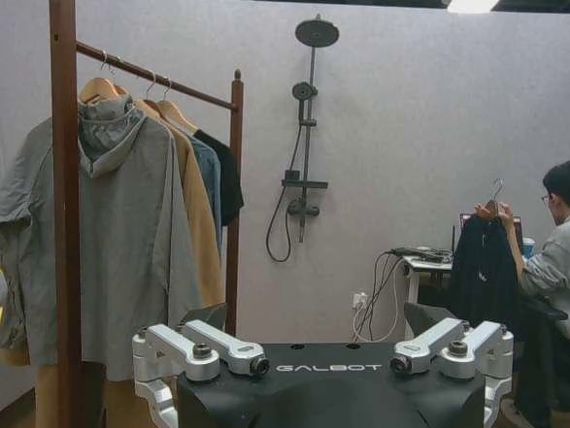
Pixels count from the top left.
Camera distance of pixel 382,320? A rough figure will do. Tell me briefly. -> 2.4 metres, roughly.
Which one is closer to the lens, pixel 87,23 or pixel 137,299, in this image? Tell me briefly. -> Pixel 137,299 is nearer the lens.
Checking: how far is pixel 528,204 from my camera right now? A rough figure will do. Tell me briefly. -> Estimated at 2.3 metres.
